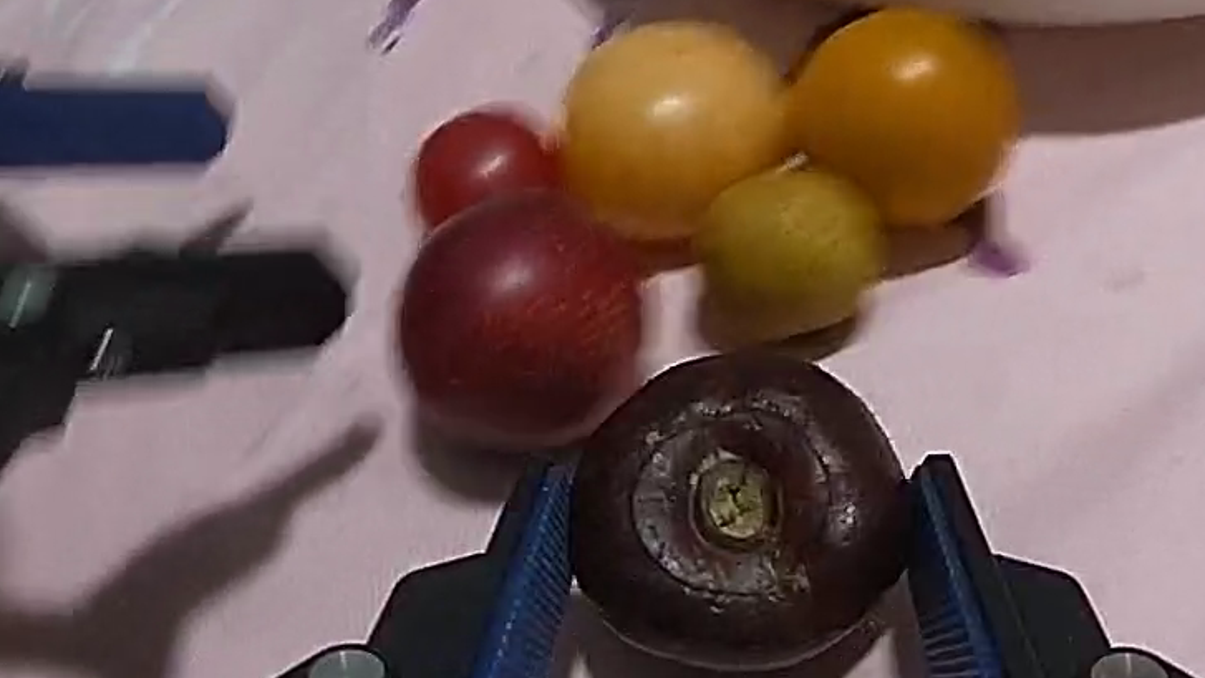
**Is the yellow fruit near (786, 244) less broad than 3 inches? Format: JSON**
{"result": true}

**The camera is staying still. Which way should the yellow fruit near (786, 244) move so it's centred from side to side in the photo? Format: JSON**
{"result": "left"}

